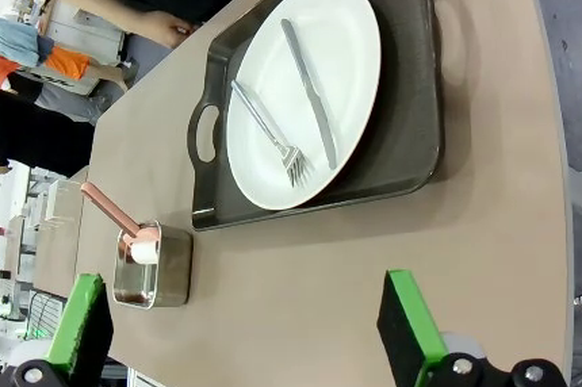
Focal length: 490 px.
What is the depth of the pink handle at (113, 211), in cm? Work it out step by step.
Actual span ≈ 10.6 cm
Opposite edges: (83, 184), (136, 232)
Apparent span = √((136 − 83)² + (232 − 184)²) = 72 px
Depth = focal length × actual span / apparent span = 490 × 10.6 / 72 = 72.1 cm
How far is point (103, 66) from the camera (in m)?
4.507
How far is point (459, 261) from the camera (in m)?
0.337
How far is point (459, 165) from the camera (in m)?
0.357
